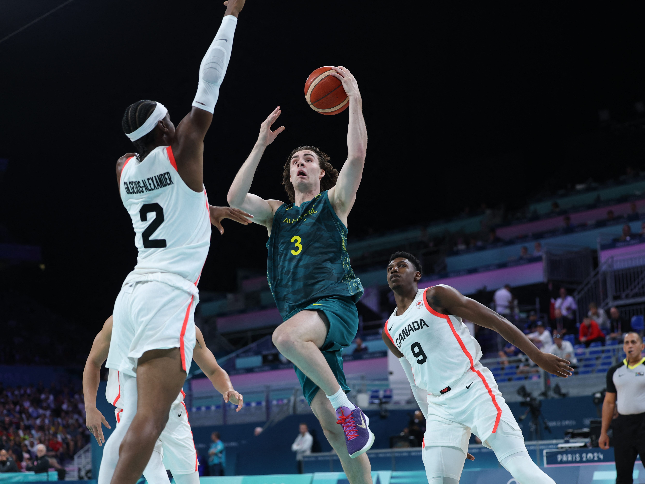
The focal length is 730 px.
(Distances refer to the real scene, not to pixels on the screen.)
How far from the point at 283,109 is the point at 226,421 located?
8.89 metres

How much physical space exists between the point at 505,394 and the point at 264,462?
6.14m

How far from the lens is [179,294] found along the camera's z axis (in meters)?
3.74

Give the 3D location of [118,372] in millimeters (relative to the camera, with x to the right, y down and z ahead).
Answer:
(-1513, 966, 5442)

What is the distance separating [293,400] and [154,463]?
13.6 meters

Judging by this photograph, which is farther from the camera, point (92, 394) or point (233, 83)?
point (233, 83)

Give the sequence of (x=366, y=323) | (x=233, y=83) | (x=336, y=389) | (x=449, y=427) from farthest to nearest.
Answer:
(x=366, y=323)
(x=233, y=83)
(x=449, y=427)
(x=336, y=389)

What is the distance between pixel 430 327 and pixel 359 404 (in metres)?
12.2

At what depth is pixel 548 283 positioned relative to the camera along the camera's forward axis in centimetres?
2111

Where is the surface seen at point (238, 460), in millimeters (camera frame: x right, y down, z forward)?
(-2129, 5558, 18644)

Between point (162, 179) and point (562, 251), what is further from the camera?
point (562, 251)

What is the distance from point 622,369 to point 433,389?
169 inches

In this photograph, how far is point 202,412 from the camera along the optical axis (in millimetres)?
21228

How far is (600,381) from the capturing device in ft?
50.9

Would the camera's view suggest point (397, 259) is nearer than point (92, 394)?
No

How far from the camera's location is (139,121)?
3.89m

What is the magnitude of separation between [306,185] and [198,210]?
1.77 metres

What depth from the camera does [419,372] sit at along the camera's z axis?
6.03m

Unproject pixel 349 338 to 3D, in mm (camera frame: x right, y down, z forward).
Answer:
(188, 678, 5142)

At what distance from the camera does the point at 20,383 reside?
93.6 ft

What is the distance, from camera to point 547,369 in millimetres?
4775

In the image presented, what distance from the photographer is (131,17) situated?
18.3m

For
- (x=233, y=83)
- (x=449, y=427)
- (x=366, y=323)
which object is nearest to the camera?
(x=449, y=427)
